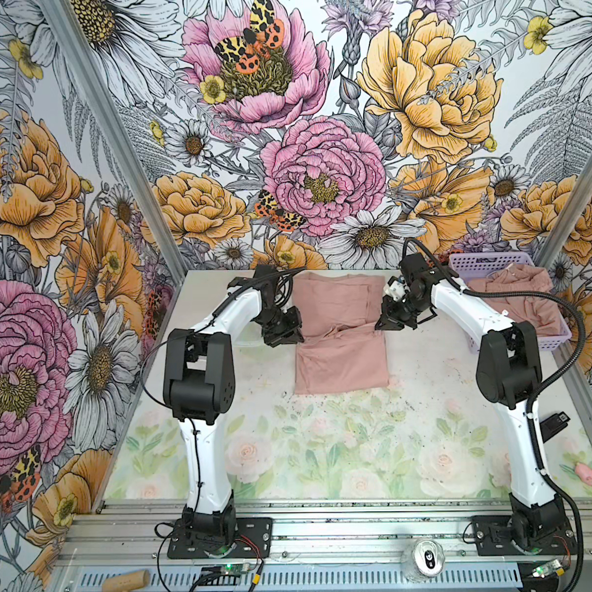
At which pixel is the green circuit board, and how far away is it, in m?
(232, 569), 0.719 m
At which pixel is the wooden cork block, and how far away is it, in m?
(142, 576), 0.694 m
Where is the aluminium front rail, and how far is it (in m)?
(376, 537), 0.771 m
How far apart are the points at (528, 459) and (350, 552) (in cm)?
39.2
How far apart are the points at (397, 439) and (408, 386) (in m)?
0.146
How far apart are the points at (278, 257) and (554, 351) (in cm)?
87.7
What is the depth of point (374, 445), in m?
0.878
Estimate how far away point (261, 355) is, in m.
1.042
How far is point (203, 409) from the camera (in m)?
0.568
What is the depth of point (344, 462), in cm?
85.5
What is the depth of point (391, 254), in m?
1.231
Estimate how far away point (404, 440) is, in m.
0.888
